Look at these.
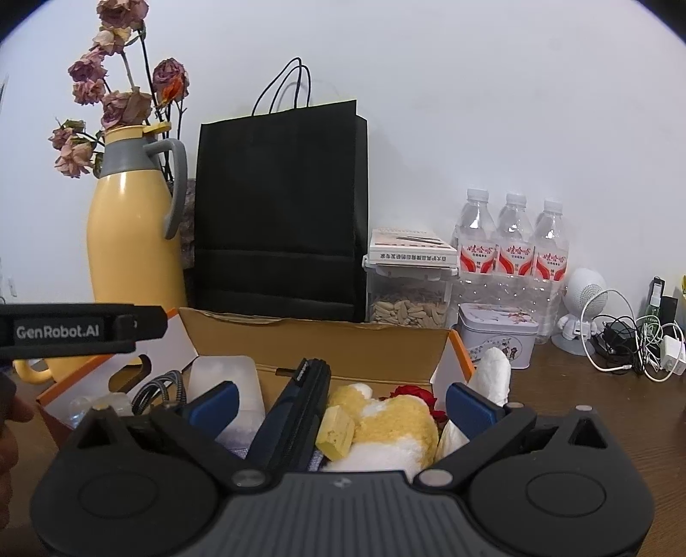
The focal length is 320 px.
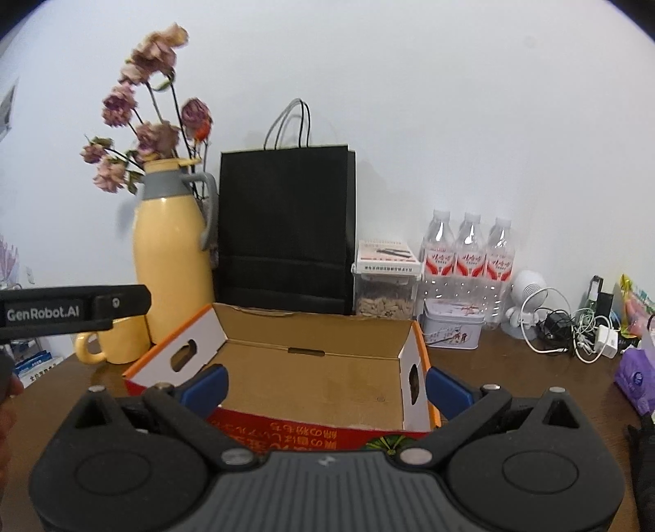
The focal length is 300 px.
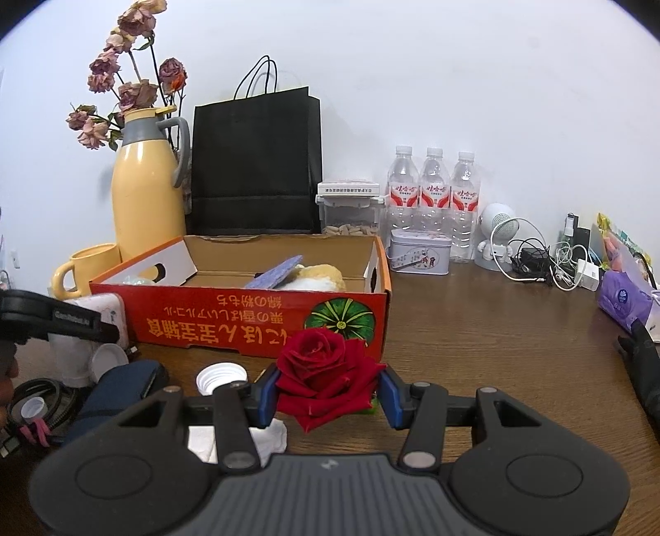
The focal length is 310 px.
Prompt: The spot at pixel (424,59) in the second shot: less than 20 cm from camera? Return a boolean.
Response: false

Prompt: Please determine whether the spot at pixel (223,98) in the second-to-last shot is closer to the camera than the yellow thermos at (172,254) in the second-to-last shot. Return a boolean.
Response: false

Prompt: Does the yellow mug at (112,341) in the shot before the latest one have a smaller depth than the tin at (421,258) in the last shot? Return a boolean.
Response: true

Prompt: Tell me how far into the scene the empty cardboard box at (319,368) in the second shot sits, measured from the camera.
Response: 44.4 cm

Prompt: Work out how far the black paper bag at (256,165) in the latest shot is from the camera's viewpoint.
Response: 51.9 cm

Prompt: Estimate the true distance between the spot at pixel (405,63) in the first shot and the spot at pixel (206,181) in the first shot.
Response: 36.9 cm

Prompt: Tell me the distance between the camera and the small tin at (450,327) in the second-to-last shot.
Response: 48.8 cm

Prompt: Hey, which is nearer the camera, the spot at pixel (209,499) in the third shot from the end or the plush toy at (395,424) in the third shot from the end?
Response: the spot at pixel (209,499) in the third shot from the end

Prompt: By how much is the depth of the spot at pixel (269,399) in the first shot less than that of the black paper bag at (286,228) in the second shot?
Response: 20.9 cm

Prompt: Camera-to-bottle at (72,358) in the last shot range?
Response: 18.5 cm

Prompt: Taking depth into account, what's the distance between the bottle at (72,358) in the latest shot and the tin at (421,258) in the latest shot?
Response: 50.6 cm

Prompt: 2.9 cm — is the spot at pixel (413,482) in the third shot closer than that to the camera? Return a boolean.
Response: false

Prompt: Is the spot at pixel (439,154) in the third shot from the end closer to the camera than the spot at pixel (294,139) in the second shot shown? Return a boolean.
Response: true

